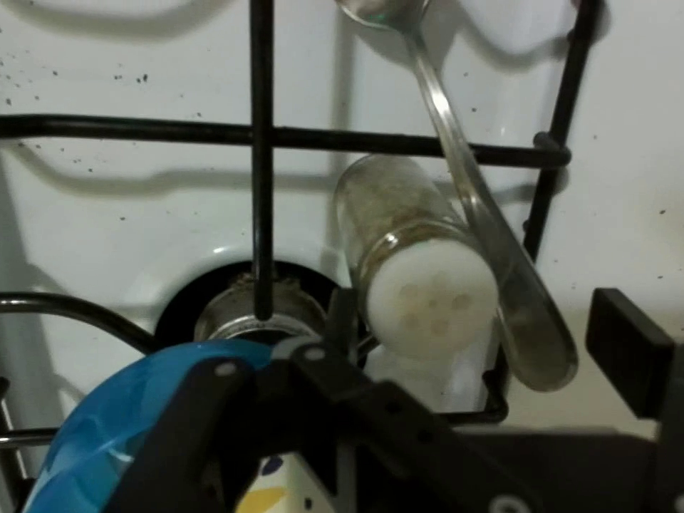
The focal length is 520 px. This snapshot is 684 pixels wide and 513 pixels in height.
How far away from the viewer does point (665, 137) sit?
0.20 meters

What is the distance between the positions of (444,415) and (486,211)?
4.17 inches

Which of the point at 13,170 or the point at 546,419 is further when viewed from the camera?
the point at 546,419

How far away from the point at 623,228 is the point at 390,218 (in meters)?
0.12

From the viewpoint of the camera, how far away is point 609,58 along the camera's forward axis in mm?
186

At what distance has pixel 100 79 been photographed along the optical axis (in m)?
0.20

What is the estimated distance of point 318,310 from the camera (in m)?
0.25

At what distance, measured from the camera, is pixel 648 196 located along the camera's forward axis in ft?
0.70

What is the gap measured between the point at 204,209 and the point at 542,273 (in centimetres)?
14.8

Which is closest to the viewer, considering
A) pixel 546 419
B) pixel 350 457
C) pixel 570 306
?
pixel 350 457

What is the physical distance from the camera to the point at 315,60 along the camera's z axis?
19.7cm

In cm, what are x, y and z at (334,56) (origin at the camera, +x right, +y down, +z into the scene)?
(-0.3, -7.5, 19.7)

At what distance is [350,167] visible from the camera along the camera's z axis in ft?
0.71

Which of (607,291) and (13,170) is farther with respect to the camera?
(13,170)

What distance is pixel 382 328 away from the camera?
0.15 m

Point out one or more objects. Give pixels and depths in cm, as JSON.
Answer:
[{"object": "spoon", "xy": [462, 157], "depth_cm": 16.2}, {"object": "grate", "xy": [261, 199], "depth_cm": 16.8}, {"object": "green jar", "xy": [407, 249], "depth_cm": 13.9}]

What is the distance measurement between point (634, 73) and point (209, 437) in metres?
0.19

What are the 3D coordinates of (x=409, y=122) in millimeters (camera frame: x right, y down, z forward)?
(27, -54, 210)
